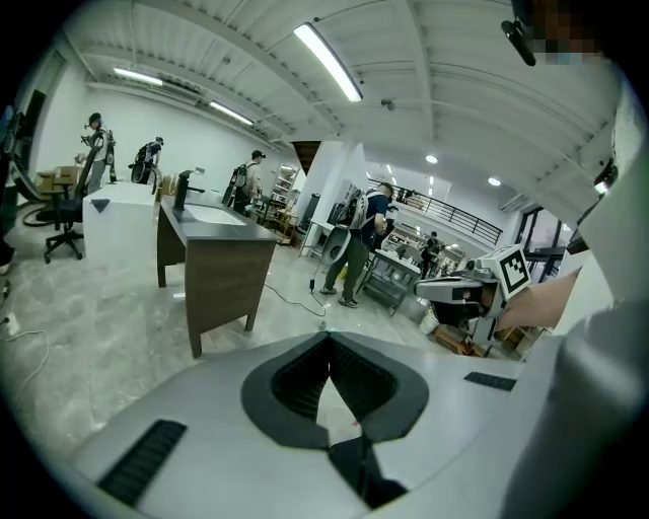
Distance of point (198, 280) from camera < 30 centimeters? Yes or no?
no
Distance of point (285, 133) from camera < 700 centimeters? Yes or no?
yes
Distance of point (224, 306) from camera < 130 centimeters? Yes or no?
yes
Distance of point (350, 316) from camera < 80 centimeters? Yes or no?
no
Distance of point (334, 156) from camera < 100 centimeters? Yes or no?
no
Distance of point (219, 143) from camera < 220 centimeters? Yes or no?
no
